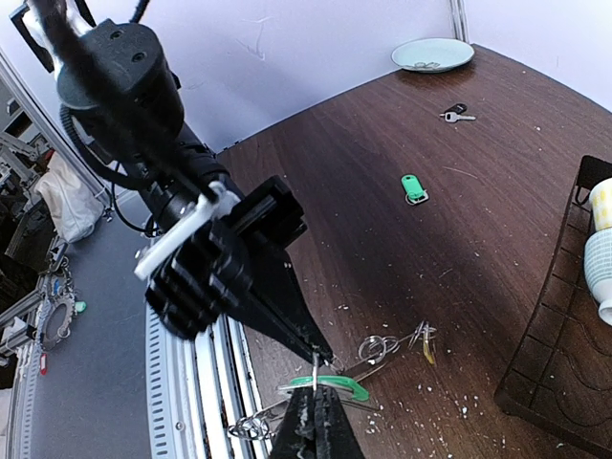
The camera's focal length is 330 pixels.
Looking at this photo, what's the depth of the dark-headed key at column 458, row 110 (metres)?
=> about 0.504 m
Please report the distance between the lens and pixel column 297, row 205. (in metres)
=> about 0.205 m
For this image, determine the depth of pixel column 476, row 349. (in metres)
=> about 0.270 m
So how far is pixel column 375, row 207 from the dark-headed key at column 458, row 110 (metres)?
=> about 0.257 m
